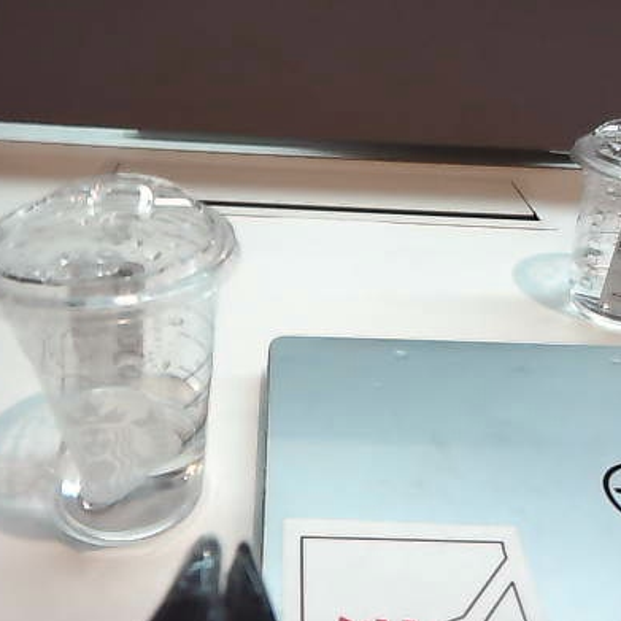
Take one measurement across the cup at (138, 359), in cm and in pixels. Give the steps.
Actual size ≈ 14.5 cm
Endpoints: (74, 185), (193, 507)
Size in pixels = √((193 − 74)² + (507 − 185)²) = 343 px
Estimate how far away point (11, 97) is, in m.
0.690
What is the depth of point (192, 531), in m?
0.302
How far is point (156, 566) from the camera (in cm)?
28.6
